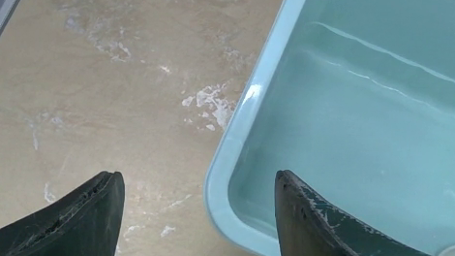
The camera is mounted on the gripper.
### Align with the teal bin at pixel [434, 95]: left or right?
Easy: right.

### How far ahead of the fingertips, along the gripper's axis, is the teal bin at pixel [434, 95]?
Something like 7.4 inches.

